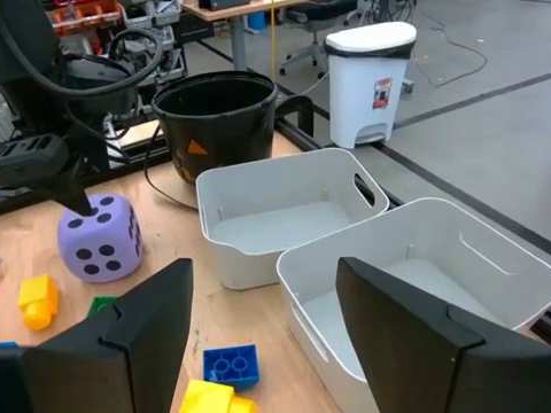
Question: How long is the yellow block near (x=36, y=302) please?
Answer: About 2.3 in

Question: What is the true 3D distance from the purple die near (x=100, y=236) to the yellow block near (x=36, y=302)?
Answer: About 3.8 in

